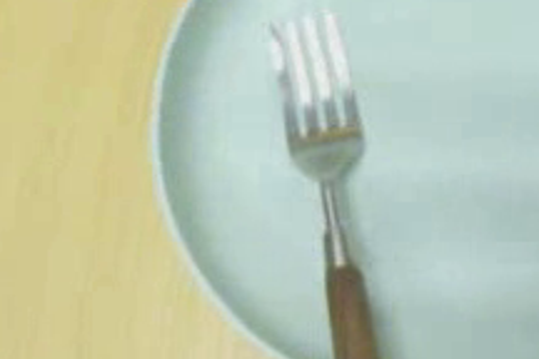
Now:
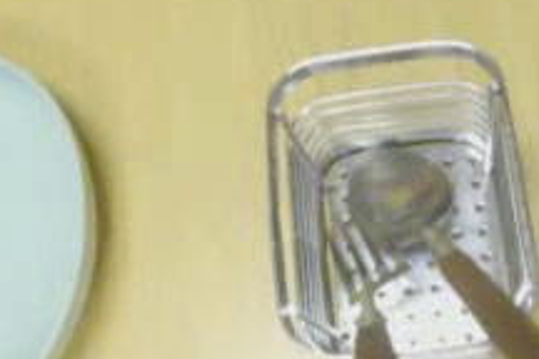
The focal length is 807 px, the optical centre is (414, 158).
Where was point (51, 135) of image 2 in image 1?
out of view
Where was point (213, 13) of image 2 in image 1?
out of view
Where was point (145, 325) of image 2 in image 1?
out of view
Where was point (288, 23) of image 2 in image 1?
out of view
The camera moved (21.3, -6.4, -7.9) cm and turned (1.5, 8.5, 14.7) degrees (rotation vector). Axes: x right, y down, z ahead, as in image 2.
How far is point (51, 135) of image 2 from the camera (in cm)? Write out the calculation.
In image 1: out of view, so can't triangulate
Depth by eye ≈ 34.8 cm
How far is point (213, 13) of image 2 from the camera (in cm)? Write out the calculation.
In image 1: out of view, so can't triangulate
Depth by eye ≈ 38.6 cm
